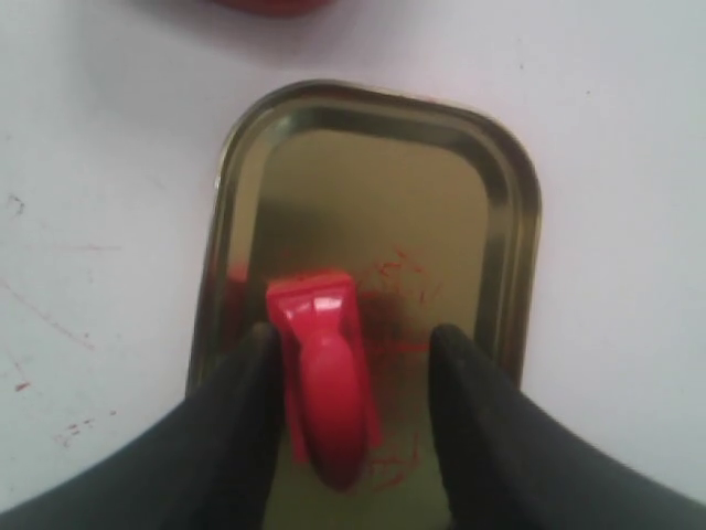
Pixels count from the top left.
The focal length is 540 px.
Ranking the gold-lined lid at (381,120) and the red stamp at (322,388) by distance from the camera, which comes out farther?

gold-lined lid

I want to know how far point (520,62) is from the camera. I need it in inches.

6.0

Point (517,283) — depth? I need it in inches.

5.9

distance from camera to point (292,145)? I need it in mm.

140

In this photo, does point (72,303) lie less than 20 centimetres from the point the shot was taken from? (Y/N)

Y

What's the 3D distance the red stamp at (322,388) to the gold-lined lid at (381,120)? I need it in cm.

7.3

